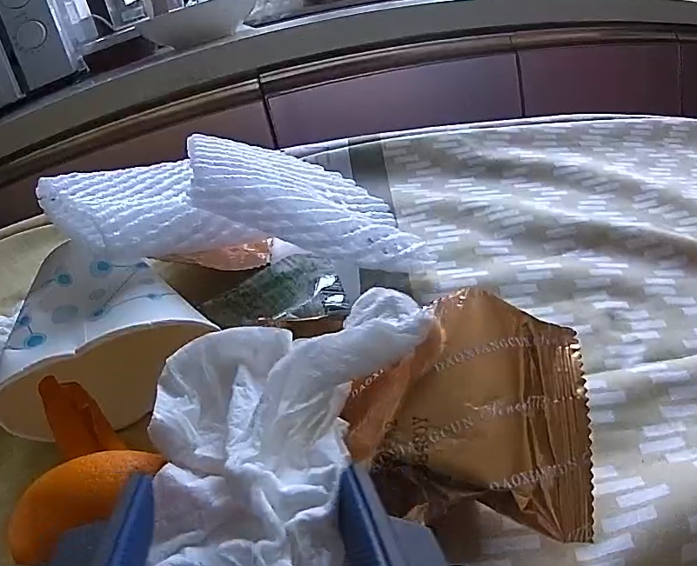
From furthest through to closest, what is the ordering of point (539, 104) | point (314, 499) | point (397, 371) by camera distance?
1. point (539, 104)
2. point (397, 371)
3. point (314, 499)

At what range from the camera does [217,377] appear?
0.14 m

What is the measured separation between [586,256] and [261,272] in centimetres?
15.0

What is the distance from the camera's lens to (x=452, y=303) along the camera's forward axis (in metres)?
0.16

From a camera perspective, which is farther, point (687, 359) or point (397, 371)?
point (687, 359)

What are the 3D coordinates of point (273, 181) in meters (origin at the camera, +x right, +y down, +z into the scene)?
(-0.032, -0.045, 0.233)

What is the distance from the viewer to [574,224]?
9.76 inches

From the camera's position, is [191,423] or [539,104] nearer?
[191,423]

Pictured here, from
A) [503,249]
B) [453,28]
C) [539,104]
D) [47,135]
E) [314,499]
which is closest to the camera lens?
[314,499]

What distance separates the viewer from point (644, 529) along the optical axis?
118mm

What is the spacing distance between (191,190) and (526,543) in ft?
0.59

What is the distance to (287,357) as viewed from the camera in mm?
143

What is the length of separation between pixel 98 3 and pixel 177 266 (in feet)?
3.20

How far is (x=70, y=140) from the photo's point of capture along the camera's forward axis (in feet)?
1.83

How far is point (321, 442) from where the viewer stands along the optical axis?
12.9 cm

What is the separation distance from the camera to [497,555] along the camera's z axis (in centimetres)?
12.4

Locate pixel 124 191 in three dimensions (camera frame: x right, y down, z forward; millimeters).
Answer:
(-98, -43, 222)

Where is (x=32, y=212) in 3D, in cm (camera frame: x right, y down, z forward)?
(-38.9, -10.0, 58.4)

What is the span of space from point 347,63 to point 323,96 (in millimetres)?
51

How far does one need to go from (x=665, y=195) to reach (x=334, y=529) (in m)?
0.27

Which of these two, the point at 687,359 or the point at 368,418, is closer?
the point at 368,418

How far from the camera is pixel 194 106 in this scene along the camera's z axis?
58.2cm
